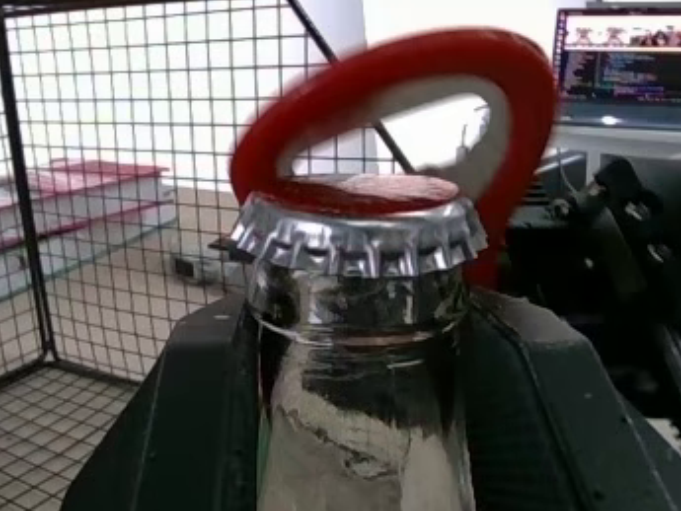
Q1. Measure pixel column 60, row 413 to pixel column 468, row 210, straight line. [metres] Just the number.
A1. 0.364

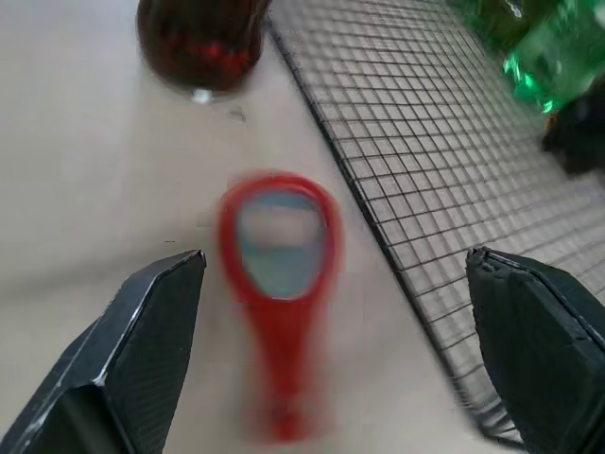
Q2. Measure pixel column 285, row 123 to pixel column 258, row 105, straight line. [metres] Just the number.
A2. 0.017

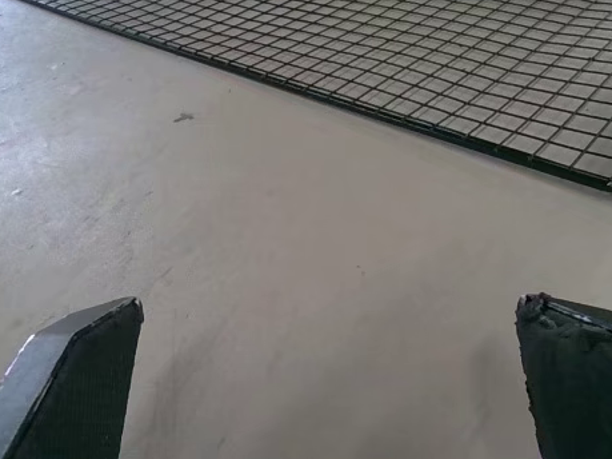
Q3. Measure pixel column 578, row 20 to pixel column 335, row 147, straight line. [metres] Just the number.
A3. 0.147

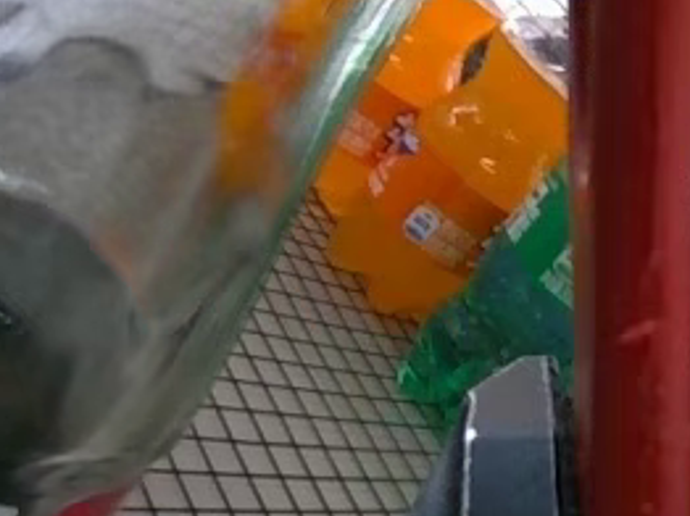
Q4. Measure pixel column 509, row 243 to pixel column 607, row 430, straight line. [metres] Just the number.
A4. 0.296

